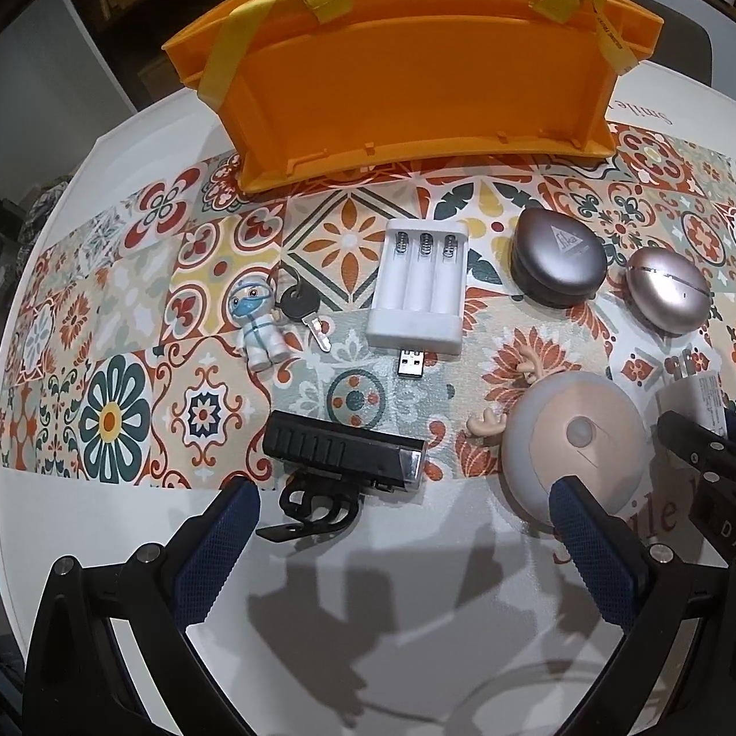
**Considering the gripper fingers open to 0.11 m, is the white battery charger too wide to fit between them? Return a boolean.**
False

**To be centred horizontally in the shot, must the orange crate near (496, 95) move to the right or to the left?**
Left.

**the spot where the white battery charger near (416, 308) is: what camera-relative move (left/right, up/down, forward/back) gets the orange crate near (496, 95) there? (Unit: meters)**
Left: 0.053 m, then down: 0.145 m, then forward: 0.013 m.

